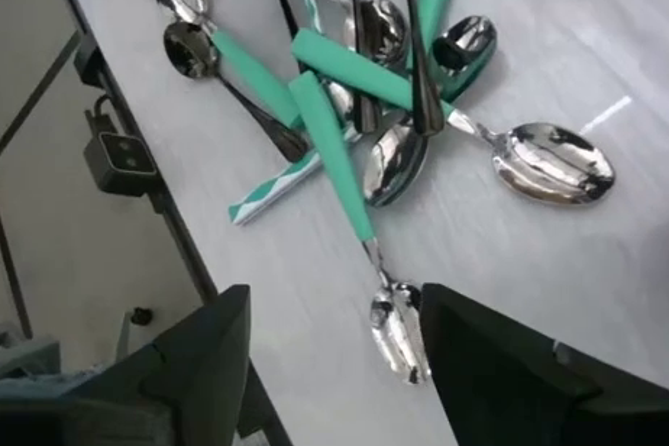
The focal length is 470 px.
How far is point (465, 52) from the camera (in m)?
0.246
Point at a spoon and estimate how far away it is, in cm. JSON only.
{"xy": [394, 304], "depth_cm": 26.8}
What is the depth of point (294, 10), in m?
0.333
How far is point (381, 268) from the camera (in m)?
0.282
